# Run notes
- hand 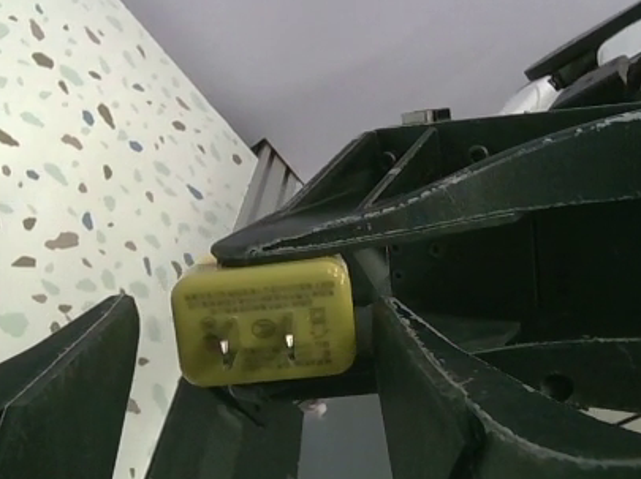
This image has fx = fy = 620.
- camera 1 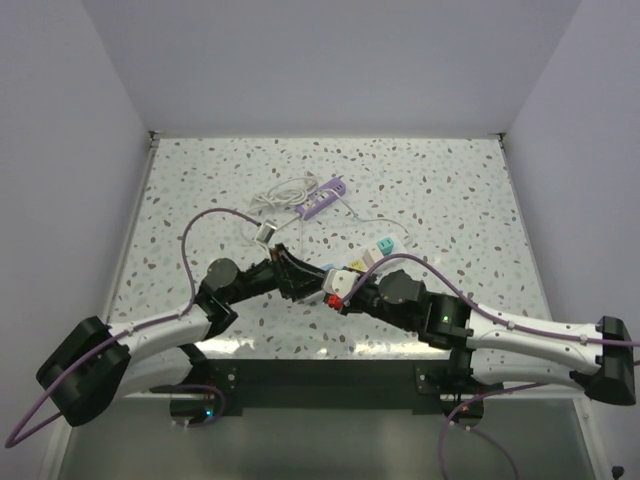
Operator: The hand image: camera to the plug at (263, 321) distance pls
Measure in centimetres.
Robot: 13.7cm
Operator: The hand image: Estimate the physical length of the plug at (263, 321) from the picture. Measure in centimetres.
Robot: 4.0cm
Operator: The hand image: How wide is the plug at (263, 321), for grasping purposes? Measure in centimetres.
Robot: 2.6cm
